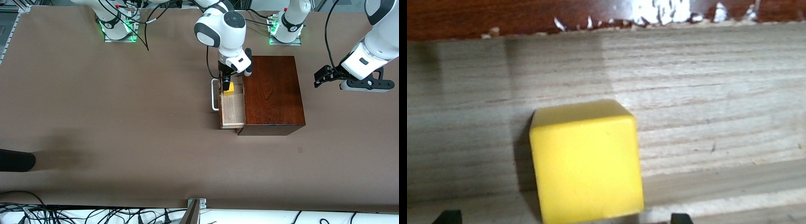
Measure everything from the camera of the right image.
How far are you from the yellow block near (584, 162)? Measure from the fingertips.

approximately 0.029 meters

